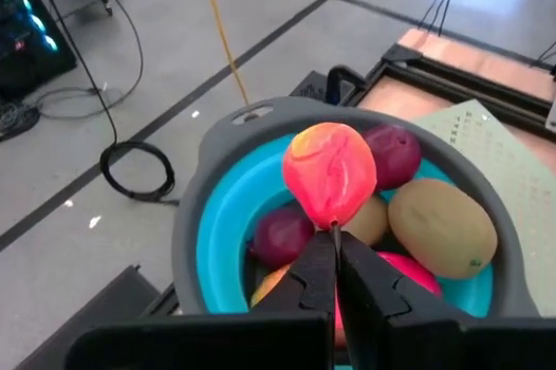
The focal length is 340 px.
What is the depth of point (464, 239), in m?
0.187
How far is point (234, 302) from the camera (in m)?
0.206
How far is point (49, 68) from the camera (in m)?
2.014
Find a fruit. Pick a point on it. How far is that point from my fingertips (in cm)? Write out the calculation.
Where the fingertips would meet: at (332, 243), depth ≈ 11.0 cm
Fruit: at (442, 227), depth ≈ 19.2 cm
Forward = object depth - fingertip depth = 19.2 - 11.0 = 8.2 cm
Right of the fingertips ≈ 7.0 cm
Down from the fingertips ≈ 0.6 cm
Total distance = √(forward² + right² + down²) = √(8.2² + 7.0² + 0.6²) = 10.8 cm
